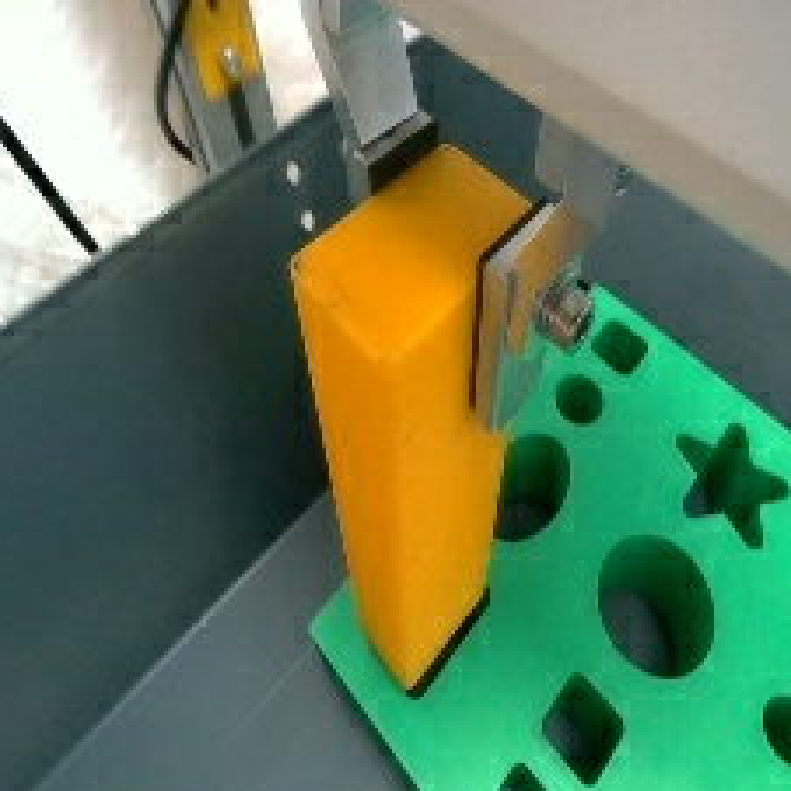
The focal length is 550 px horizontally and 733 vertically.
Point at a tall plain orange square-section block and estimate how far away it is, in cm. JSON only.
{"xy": [386, 295], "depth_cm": 11.8}
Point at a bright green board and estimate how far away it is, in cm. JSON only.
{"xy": [673, 778], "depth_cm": 22.0}
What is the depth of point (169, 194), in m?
0.330
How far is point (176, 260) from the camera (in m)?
0.240
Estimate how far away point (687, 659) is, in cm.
26.9
